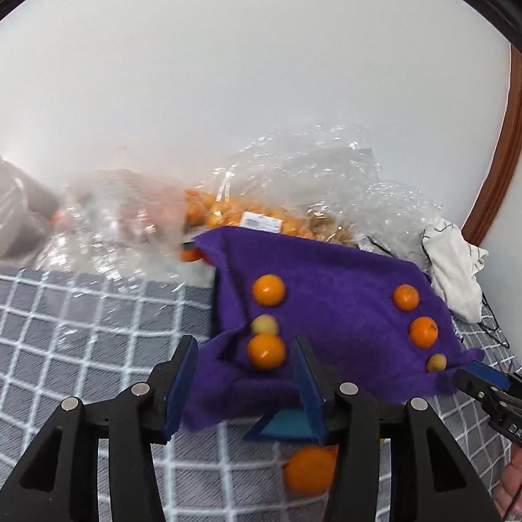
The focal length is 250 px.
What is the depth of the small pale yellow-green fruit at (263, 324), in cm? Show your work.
Physical size ≈ 2.5 cm
Edges: (251, 324), (278, 325)
Size in pixels = √((278 − 251)² + (325 − 324)²) = 27 px
Depth = focal length × physical size ÷ size in pixels = 250 × 2.5 ÷ 27 = 23.1 cm
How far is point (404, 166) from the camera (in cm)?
39.7
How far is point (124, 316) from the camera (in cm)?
22.4
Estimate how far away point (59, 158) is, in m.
0.331
